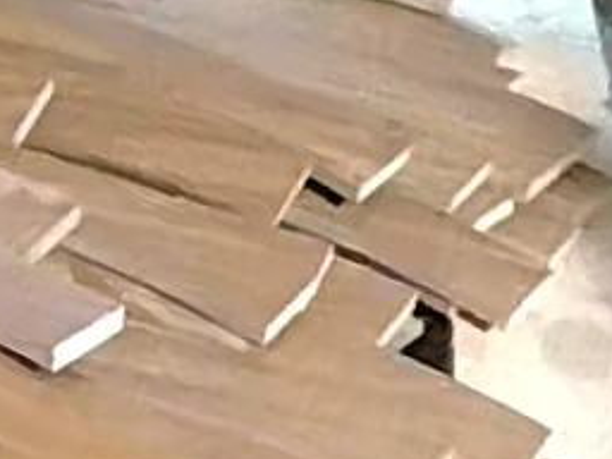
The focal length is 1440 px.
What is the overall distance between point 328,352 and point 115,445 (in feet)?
0.461

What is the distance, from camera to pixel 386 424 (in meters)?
0.653

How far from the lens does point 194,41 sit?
2.909ft

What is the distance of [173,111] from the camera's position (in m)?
0.801

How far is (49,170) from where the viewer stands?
725 mm

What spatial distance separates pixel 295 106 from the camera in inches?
33.32

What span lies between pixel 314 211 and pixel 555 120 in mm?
196

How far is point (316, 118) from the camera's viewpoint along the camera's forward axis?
83.6 centimetres

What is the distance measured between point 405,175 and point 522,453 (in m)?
0.182

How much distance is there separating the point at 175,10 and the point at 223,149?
0.150 metres

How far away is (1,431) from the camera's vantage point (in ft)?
1.870

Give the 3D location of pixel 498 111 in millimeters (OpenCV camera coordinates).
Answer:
(113, -71, 890)

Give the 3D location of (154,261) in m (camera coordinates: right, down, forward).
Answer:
(-0.073, 0.016, 0.696)

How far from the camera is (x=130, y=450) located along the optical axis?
58.3 cm

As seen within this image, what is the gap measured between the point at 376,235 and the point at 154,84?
161mm

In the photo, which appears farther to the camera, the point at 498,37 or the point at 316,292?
the point at 498,37

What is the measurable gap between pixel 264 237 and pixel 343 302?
0.168 ft

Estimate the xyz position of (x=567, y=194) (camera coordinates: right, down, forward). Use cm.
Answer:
(14.4, -2.0, 84.5)

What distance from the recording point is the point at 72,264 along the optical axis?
0.673 m
